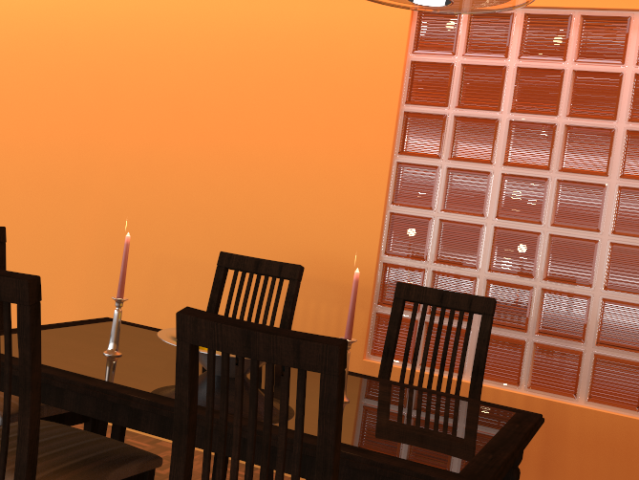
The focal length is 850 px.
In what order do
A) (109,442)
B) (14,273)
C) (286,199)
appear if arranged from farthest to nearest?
(286,199) → (109,442) → (14,273)

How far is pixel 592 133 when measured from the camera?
8.88ft

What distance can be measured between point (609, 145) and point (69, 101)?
2.11 meters

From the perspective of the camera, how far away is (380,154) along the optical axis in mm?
2954

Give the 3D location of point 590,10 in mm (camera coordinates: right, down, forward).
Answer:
(863, -732, 2721)

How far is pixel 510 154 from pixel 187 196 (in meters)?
1.22

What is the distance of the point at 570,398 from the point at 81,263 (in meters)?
1.94

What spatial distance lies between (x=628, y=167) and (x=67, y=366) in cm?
180

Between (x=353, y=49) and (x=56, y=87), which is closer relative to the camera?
(x=353, y=49)

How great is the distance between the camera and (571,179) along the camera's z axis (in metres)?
2.73

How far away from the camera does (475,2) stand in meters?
1.85

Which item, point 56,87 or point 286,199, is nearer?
point 286,199

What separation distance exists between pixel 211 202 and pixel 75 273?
2.28ft

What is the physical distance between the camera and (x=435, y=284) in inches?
114

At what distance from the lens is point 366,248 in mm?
2970

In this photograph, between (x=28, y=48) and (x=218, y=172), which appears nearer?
(x=218, y=172)

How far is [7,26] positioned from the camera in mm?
3596

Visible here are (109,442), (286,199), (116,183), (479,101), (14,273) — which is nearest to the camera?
(14,273)

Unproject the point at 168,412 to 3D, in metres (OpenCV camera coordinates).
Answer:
(-0.28, 0.32, 1.59)

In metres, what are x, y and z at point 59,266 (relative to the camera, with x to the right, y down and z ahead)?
(-1.08, 0.11, 3.47)

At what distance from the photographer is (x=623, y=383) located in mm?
2670

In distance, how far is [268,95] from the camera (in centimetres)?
312

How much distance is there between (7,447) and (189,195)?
1.80m
